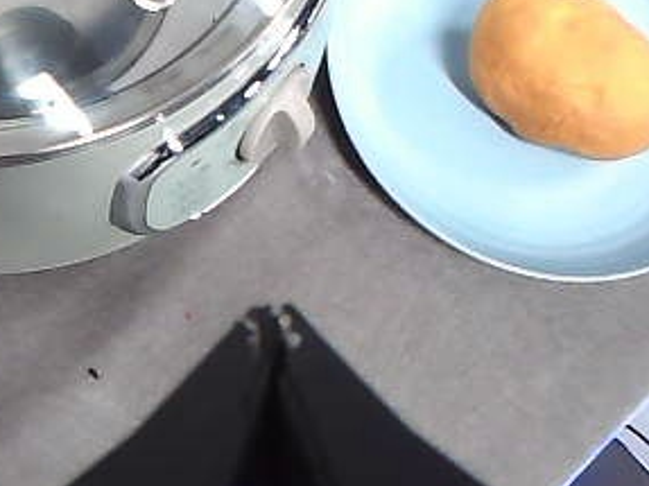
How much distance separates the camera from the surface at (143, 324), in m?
0.413
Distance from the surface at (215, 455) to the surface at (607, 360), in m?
0.369
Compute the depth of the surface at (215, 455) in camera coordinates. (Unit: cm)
9.3
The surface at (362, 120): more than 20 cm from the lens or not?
Yes.
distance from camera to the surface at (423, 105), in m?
0.449
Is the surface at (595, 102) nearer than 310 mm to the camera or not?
No.
